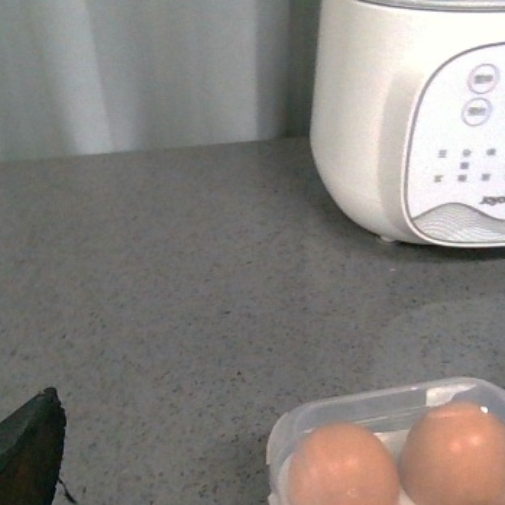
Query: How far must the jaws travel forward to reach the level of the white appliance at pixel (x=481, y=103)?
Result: about 27.3 centimetres
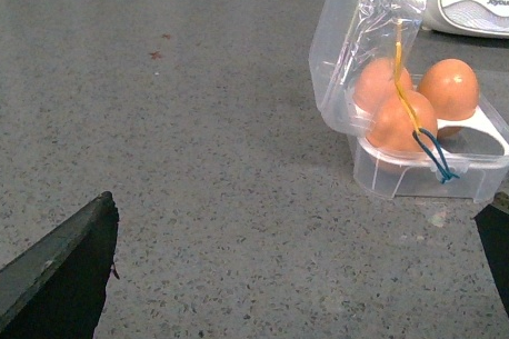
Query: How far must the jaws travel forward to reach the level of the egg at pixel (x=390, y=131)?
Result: about 14.0 centimetres
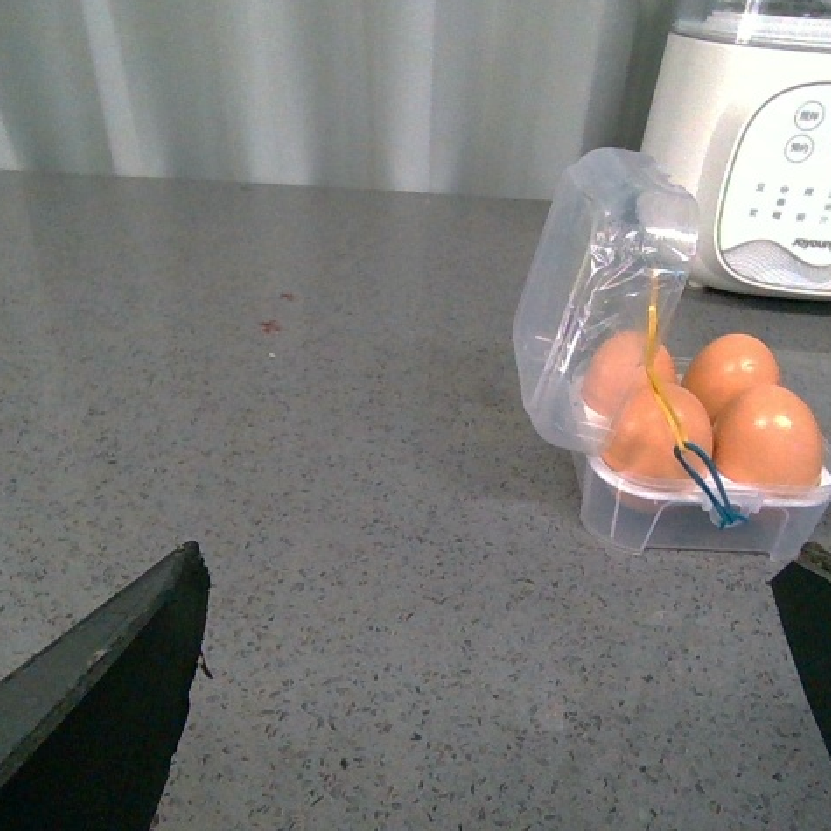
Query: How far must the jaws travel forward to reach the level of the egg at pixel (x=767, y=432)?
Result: about 14.1 centimetres
